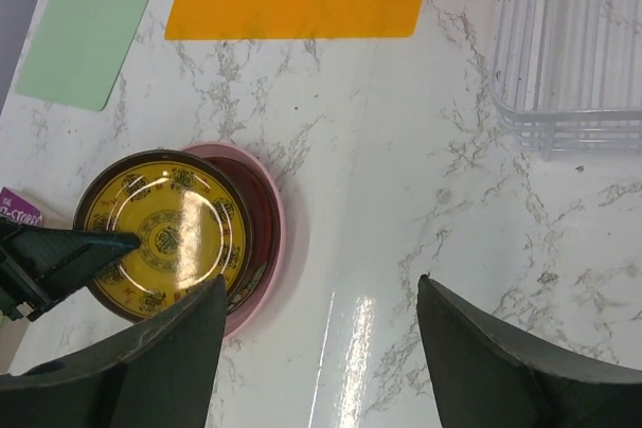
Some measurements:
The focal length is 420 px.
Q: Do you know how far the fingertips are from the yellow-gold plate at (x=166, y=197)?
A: 0.255 m
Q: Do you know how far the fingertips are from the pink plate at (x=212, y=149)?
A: 0.289 m
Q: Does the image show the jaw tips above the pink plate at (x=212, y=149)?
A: no
